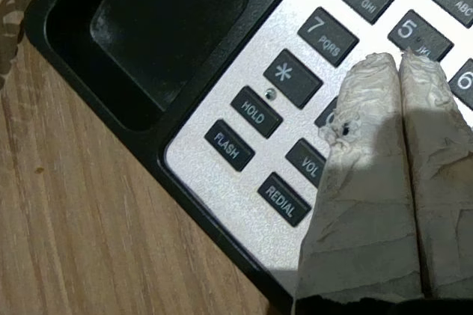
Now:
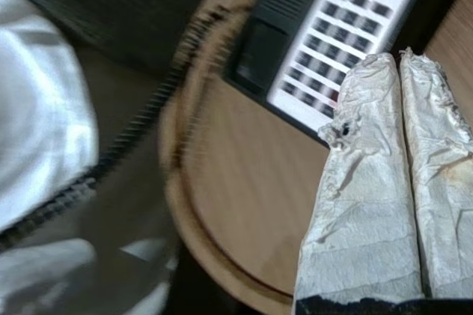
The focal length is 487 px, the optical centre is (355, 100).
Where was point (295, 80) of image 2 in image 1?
[251, 122]
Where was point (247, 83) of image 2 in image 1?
[105, 78]
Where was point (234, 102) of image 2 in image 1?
[68, 89]
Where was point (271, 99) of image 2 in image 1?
[169, 151]
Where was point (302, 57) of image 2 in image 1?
[281, 64]
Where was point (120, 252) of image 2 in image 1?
out of view
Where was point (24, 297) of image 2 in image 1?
out of view
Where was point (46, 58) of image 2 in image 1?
out of view
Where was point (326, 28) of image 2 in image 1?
[372, 1]
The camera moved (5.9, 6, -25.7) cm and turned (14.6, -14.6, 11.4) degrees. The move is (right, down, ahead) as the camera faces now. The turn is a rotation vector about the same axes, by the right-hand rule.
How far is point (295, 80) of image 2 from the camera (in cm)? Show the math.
In image 1: (251, 122)
Lens distortion: small
Without the rotation = (251, 122) rotated by (-14.6, 14.6, -11.4) degrees = (394, 257)
Parallax in y = 257 - 80 = 177 px
Pixels from centre = 257 - 100 = 157 px
Depth = (focal length * move down - pixels from centre * move ahead) / parallax = (487 * 6 - 157 * (-25.7)) / 177 = (2922 - (-4034.9)) / 177 = 6956.9 / 177 = 39.3 cm
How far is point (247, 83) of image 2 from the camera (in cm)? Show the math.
In image 1: (105, 78)
Lens distortion: small
Without the rotation = (105, 78) rotated by (-14.6, 14.6, -11.4) degrees = (253, 235)
Parallax in y = 235 - 83 = 152 px
Pixels from centre = 235 - 100 = 135 px
Depth = (focal length * move down - pixels from centre * move ahead) / parallax = (487 * 6 - 135 * (-25.7)) / 152 = (2922 - (-3469.5)) / 152 = 6391.5 / 152 = 42.0 cm
